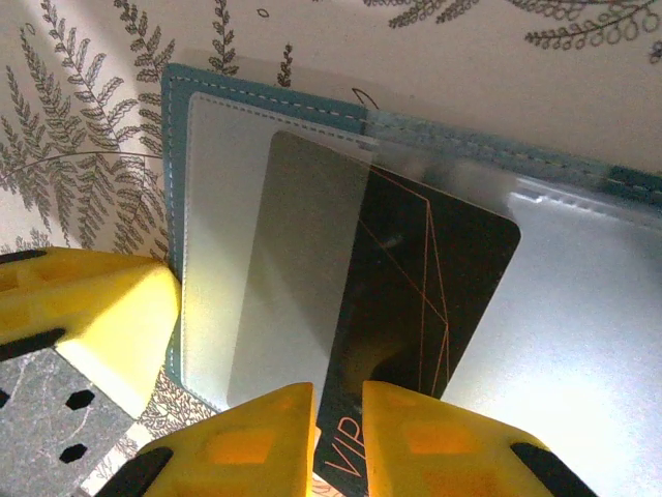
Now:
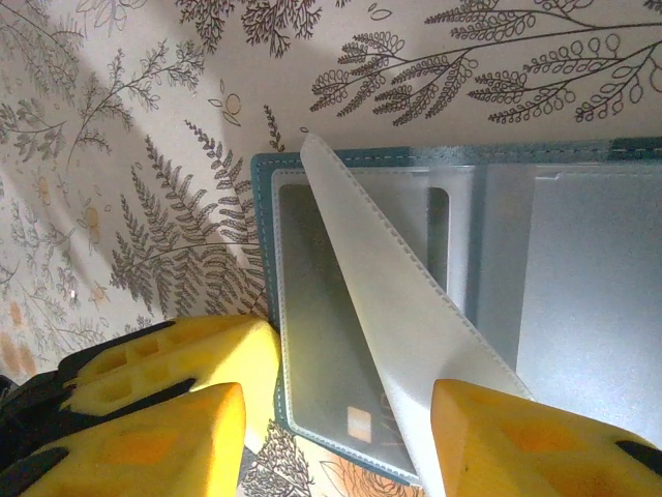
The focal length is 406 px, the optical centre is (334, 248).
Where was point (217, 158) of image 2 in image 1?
[140, 37]
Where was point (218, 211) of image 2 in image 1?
[138, 111]
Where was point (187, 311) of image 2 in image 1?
[93, 232]
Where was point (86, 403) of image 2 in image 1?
out of view
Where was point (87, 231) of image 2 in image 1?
out of view
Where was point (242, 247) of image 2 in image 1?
[166, 164]
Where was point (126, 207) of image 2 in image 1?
[15, 86]
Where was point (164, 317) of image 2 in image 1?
[63, 236]
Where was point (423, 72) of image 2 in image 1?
out of view
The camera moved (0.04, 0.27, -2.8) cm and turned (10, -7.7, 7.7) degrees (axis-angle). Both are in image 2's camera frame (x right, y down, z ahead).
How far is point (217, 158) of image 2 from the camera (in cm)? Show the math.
In image 1: (140, 37)
Lens distortion: small
Without the rotation = (140, 37) rotated by (-10, 7.7, -7.7) degrees = (194, 149)
Parallax in x = 194 - 217 = -23 px
Pixels from centre = 194 - 334 = -140 px
Depth = (focal length * move right - pixels from centre * move ahead) / parallax = (406 * 0.04 - (-140) * (-2.8)) / (-23) = (16.24 - 392) / (-23) = -375.76 / (-23) = 16.3 cm
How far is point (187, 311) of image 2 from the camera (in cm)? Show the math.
In image 1: (93, 232)
Lens distortion: small
Without the rotation = (93, 232) rotated by (-10, 7.7, -7.7) degrees = (163, 329)
Parallax in x = 163 - 187 = -24 px
Pixels from centre = 163 - 334 = -171 px
Depth = (focal length * move right - pixels from centre * move ahead) / parallax = (406 * 0.04 - (-171) * (-2.8)) / (-24) = (16.24 - 478.8) / (-24) = -462.56 / (-24) = 19.3 cm
